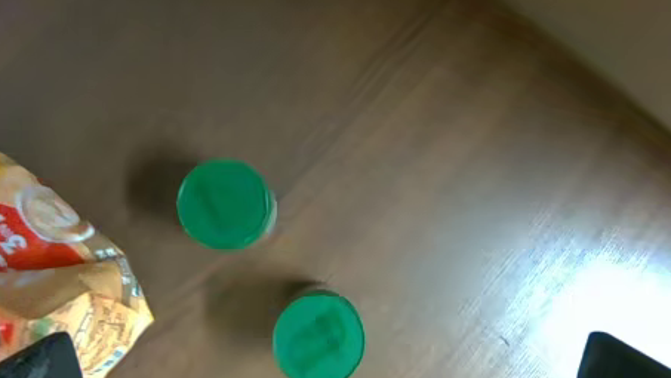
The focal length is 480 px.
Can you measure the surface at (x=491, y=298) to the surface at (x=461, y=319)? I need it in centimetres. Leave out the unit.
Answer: 3.3
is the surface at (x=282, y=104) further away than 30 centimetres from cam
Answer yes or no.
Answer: yes
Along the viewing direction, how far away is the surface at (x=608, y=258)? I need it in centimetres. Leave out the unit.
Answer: 43.9
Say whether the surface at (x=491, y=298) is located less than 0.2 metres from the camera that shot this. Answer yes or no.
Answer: no
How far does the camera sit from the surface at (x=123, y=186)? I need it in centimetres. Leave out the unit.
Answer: 42.7
